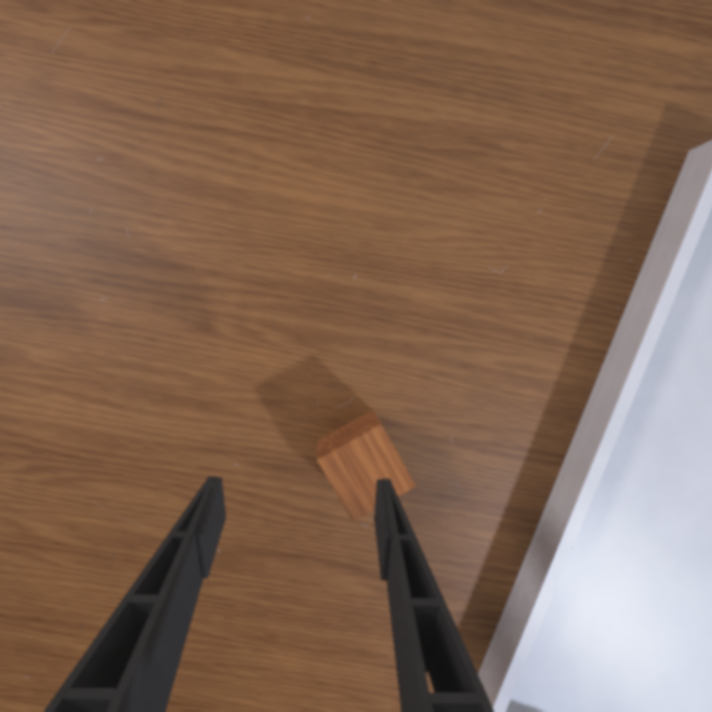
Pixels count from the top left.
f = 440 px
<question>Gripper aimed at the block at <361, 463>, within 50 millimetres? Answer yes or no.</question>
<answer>yes</answer>
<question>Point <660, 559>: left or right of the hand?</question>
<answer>The answer is right.</answer>
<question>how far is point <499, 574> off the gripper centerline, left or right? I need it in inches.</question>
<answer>I'd say 3.9 inches right.</answer>
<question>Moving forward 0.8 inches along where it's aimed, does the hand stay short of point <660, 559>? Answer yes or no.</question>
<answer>yes</answer>
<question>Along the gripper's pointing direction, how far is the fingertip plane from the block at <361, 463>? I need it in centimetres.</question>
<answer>3.9 centimetres from the fingertips.</answer>
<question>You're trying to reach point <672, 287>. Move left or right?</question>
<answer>Should be right.</answer>
